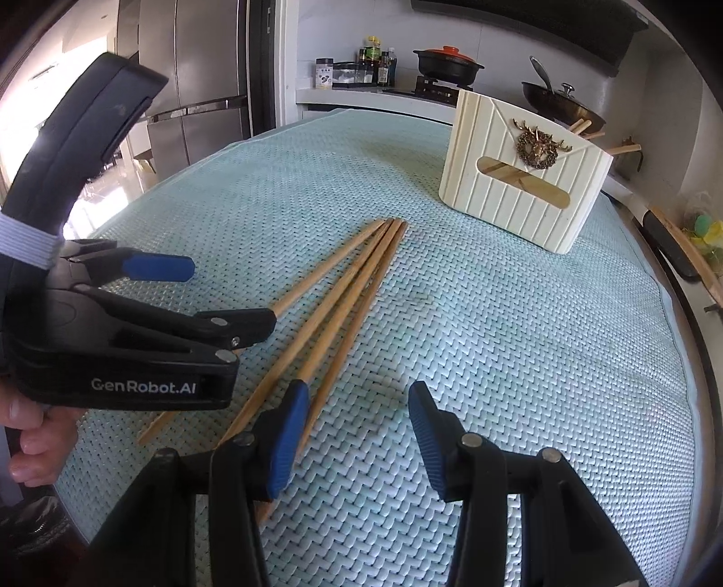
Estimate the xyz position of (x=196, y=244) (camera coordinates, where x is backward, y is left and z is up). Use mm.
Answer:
(-202, 136, 57)

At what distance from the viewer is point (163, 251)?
0.194 m

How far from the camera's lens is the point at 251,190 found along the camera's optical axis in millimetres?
265

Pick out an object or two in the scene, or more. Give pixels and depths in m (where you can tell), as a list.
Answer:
- chopsticks (348, 305): 0.163 m
- steel fridge (198, 81)
- black pot (447, 62)
- holder (524, 188): 0.202 m
- wok (560, 104)

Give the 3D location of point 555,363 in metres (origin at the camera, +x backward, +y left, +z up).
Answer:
(-0.145, -0.129, -0.033)

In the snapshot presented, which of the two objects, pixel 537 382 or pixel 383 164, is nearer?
pixel 537 382

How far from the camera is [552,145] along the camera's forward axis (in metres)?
0.157

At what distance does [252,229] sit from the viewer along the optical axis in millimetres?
216

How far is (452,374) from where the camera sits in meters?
0.138

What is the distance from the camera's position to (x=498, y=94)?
30.60 inches

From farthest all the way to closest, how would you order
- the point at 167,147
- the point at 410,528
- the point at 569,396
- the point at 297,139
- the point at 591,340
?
1. the point at 167,147
2. the point at 297,139
3. the point at 591,340
4. the point at 569,396
5. the point at 410,528

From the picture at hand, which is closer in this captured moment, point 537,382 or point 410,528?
point 410,528

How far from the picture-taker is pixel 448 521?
0.090 metres

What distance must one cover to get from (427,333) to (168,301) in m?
0.171

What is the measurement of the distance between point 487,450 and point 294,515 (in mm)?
79

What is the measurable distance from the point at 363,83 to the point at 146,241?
96.1 centimetres

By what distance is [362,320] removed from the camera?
15.6cm

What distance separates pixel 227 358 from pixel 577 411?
0.186m
